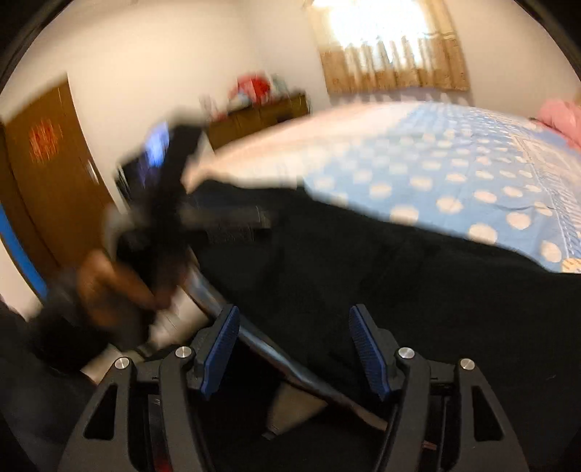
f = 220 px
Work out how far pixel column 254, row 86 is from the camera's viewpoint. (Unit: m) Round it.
2.01 meters
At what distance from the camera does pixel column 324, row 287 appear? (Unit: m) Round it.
0.16 meters
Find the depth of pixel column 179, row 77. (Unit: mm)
1574 millimeters
